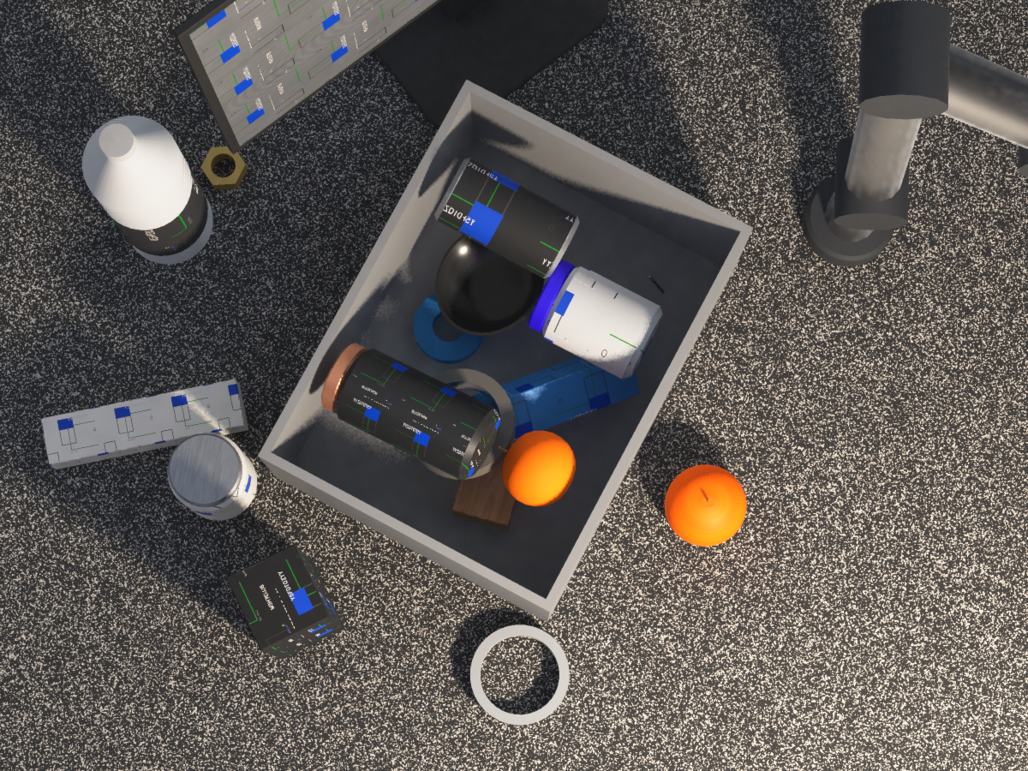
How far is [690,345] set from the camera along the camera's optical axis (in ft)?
6.990

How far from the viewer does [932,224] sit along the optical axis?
91.41 inches

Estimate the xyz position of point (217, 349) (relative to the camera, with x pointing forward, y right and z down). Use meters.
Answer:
(2.303, -0.293, -0.036)

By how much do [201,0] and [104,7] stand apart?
98 millimetres

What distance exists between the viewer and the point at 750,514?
7.471 feet

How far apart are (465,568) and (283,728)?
274 mm

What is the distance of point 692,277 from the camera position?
231.1 centimetres

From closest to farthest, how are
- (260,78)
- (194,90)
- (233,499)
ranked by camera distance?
(260,78), (233,499), (194,90)

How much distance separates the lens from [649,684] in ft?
7.388

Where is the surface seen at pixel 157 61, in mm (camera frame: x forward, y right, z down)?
(2348, -359, -326)

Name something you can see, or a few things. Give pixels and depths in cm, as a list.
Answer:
- jar (595, 319): 216.3 cm
- bowl (483, 289): 228.4 cm

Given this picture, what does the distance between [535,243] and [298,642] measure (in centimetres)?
42.9

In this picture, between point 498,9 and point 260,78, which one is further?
point 498,9

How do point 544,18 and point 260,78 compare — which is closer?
point 260,78

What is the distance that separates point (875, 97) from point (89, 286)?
898mm

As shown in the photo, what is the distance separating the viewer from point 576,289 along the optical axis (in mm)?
2169

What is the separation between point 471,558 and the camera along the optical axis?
226.8 cm

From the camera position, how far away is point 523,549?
2269 mm
